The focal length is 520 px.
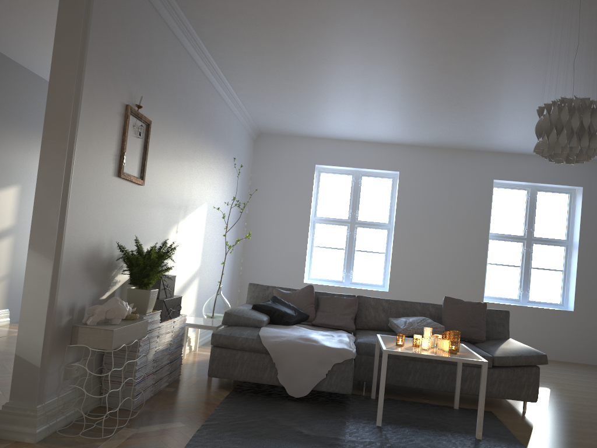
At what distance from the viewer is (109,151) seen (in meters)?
3.15

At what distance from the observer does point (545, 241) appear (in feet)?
24.1

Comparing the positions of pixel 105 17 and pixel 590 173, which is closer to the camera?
pixel 105 17

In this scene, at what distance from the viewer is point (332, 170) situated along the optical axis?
7662 mm

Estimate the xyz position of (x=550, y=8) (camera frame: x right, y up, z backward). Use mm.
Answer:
(1605, 1423, -3291)

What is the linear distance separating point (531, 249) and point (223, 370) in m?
5.29

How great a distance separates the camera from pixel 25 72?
5.59 meters

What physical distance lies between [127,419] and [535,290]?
6171mm

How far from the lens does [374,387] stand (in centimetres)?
408

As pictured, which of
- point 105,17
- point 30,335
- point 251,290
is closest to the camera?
point 30,335

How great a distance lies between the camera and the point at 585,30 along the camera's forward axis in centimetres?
352

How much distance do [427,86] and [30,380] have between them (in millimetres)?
4056

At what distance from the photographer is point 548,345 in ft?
23.2

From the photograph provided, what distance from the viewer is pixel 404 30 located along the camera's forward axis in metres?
3.80

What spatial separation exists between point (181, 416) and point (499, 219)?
5748 millimetres

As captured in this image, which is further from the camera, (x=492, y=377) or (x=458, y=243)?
(x=458, y=243)

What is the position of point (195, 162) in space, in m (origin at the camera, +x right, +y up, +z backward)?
(-0.97, 0.65, -4.85)

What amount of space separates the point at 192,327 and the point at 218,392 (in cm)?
112

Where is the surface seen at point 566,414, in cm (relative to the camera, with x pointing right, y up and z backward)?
(218, -148, -421)

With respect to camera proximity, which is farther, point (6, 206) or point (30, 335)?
point (6, 206)

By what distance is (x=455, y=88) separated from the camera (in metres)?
4.89

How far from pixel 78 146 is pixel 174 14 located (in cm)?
158

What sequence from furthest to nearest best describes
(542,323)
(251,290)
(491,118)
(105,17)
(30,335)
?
(542,323)
(491,118)
(251,290)
(105,17)
(30,335)
